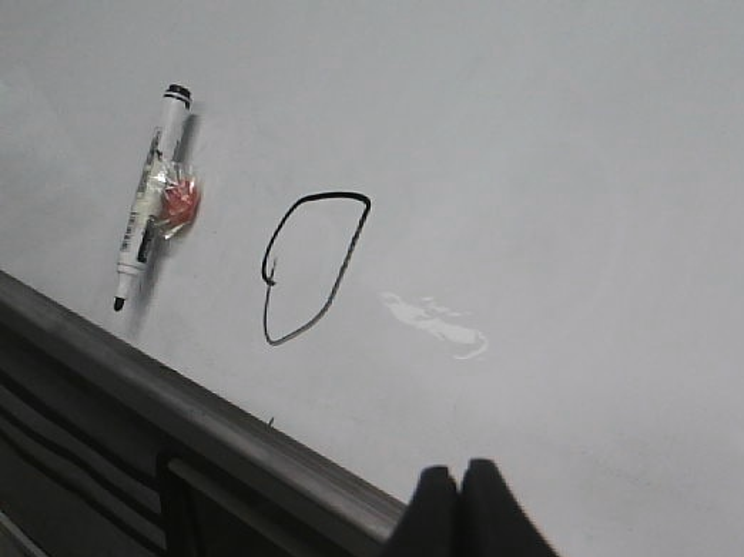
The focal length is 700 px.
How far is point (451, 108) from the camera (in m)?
0.346
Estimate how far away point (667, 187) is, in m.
0.286
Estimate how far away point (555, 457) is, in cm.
28.7
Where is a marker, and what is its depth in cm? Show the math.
Pixel: (137, 242)
Opposite edges: (119, 309), (180, 86)
Apparent size = √((180 − 119)² + (309 − 86)²) = 231 px
True size ≈ 13.6 cm
Depth = focal length × true size / apparent size = 700 × 13.6 / 231 = 41.2 cm
